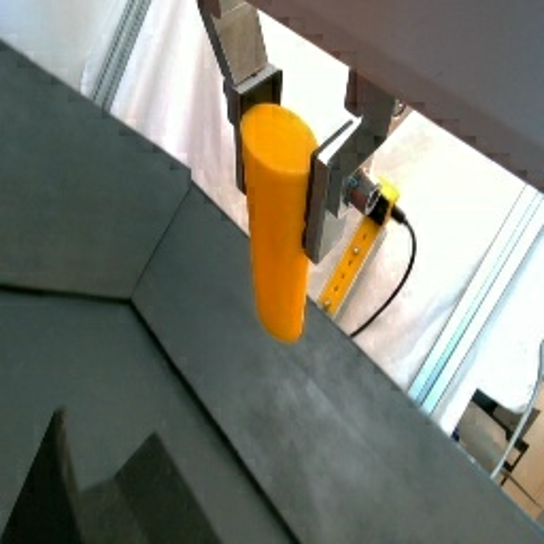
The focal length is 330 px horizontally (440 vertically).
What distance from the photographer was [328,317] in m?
0.496

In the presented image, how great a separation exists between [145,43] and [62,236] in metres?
0.610

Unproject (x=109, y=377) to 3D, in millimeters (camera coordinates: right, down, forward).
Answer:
(-169, 84, 358)

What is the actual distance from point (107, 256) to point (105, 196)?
0.063 m

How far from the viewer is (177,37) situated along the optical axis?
80.8cm

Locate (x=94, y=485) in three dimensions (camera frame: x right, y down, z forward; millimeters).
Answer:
(-131, 121, 252)

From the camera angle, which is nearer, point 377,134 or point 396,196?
point 377,134

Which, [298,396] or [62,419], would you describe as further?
[298,396]

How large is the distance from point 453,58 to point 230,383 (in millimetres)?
401

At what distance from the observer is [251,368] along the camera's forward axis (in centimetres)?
44.2

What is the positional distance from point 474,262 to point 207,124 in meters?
0.559

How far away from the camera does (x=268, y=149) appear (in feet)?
0.394

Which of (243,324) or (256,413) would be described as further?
(243,324)

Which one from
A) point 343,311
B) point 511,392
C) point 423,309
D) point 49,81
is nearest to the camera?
point 49,81

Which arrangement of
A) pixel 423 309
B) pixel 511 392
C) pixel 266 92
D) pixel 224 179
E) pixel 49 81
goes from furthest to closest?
pixel 224 179
pixel 423 309
pixel 511 392
pixel 49 81
pixel 266 92

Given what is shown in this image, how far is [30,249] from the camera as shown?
0.371 meters

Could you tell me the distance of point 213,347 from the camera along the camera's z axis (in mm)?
454

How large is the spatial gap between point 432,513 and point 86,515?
347mm

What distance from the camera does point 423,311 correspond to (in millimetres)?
526

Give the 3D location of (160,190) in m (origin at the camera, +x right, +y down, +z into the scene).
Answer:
(-0.177, -0.106, 0.558)

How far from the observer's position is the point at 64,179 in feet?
1.352

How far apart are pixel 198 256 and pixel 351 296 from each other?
26.6cm

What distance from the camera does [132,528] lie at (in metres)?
0.246
